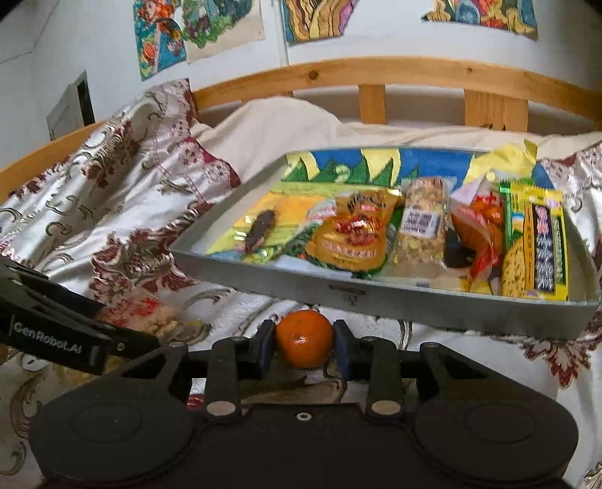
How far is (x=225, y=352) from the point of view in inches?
3.36

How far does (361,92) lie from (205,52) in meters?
0.453

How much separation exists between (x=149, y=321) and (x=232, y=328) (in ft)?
0.218

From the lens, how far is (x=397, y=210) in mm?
227

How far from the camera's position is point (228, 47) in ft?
1.726

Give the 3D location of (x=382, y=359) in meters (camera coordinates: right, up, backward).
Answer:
(0.025, -0.031, -0.083)

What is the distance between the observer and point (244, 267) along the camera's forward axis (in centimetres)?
21.7

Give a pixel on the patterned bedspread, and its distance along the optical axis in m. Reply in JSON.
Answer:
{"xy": [124, 210], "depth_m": 0.318}

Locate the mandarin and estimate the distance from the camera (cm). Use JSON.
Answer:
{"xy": [304, 338], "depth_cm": 12.9}

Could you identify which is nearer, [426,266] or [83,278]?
[426,266]

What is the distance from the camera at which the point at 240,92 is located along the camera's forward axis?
525mm

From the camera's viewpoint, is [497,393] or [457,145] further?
[457,145]

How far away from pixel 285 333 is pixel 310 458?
92 mm

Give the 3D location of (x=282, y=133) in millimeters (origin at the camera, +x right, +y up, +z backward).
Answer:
(-38, 216, -448)

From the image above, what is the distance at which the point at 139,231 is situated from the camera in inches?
12.38

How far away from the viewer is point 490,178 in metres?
0.184

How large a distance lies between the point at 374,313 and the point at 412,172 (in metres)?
0.226

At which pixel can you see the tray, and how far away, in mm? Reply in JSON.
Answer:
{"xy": [376, 300], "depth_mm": 170}

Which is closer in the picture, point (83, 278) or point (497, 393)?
point (497, 393)

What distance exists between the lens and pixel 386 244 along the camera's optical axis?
19.9cm
